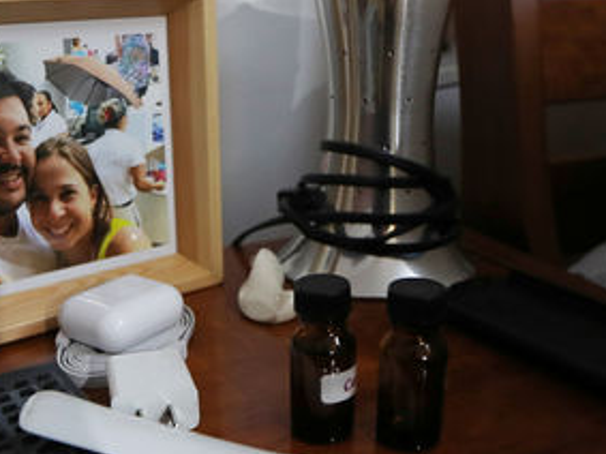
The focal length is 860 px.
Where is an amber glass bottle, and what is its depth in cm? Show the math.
Pixel: (412, 367)
Opposite edges: (407, 448), (416, 279)
Size in the image = sqrt((416 - 407)^2 + (448 - 279)^2) = 169 px
Real size: about 7.3 cm
Depth = focal length * real size / size in the image = 860 * 7.3 / 169 = 37.1 cm
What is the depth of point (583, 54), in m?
0.630
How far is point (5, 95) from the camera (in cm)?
46.7
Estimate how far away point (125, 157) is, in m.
0.520
